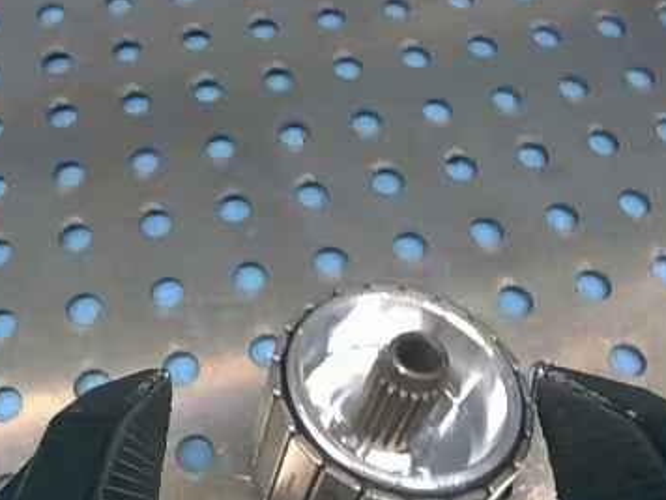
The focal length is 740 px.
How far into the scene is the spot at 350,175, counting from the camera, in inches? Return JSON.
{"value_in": 7.0}
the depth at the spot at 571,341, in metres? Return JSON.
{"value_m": 0.161}
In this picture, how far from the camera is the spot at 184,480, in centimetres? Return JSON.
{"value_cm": 13.6}
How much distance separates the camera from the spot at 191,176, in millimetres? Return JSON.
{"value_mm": 173}
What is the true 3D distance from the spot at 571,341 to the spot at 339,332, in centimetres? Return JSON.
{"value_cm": 6.6}
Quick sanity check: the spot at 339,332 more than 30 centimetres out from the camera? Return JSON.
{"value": false}
